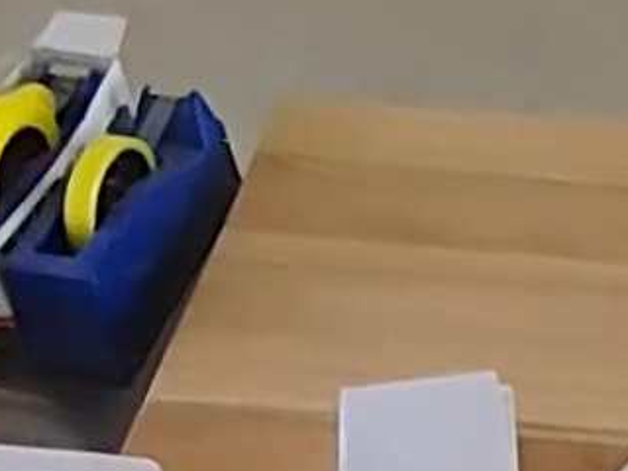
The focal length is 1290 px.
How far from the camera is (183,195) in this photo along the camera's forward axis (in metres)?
0.911

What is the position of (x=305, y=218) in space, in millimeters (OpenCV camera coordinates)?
(-5, -12, 886)

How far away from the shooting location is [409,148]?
90.9cm

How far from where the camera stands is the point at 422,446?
26.24 inches

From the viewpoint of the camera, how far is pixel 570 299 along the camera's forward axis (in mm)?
853

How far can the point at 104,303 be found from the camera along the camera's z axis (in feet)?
2.783

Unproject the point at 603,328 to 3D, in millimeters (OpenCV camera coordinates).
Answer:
(190, 62, 836)

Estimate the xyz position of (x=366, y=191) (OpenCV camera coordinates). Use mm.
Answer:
(37, -31, 897)

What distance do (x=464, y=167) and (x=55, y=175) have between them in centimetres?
28.1

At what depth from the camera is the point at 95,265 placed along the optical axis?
2.744ft

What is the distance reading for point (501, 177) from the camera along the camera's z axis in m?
0.903

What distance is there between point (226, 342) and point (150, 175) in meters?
0.138

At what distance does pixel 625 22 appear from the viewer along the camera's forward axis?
169.5 cm

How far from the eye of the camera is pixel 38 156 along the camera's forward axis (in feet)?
3.026

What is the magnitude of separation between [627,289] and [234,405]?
0.882ft

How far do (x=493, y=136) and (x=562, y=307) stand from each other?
5.52 inches

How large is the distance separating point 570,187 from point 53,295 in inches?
13.98
